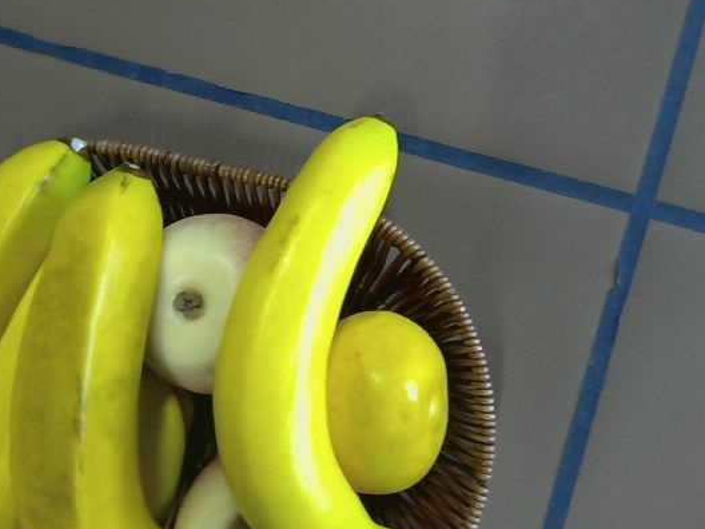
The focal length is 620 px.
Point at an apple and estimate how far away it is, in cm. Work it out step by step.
Pixel: (207, 246)
Endpoints: (166, 379), (219, 214)
Size in the image = √((219 − 166)² + (379 − 214)²) = 173 px
True size ≈ 7.5 cm
Distance = focal length × true size / size in the image = 620 × 7.5 / 173 = 26.9 cm
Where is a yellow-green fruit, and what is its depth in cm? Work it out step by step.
Pixel: (387, 388)
Endpoints: (387, 311), (387, 492)
Size in the image = 492 − 311 = 181 px
True size ≈ 7.6 cm
Distance = focal length × true size / size in the image = 620 × 7.6 / 181 = 26.0 cm
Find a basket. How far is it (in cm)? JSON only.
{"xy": [397, 277], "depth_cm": 30.2}
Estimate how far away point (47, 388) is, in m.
0.220
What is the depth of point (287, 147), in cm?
33.8
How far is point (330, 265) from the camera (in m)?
0.239
